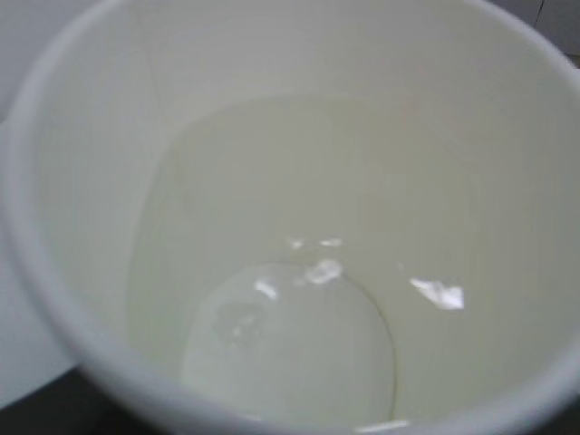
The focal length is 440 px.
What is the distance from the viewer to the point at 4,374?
0.27m

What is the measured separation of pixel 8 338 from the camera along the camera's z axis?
282mm
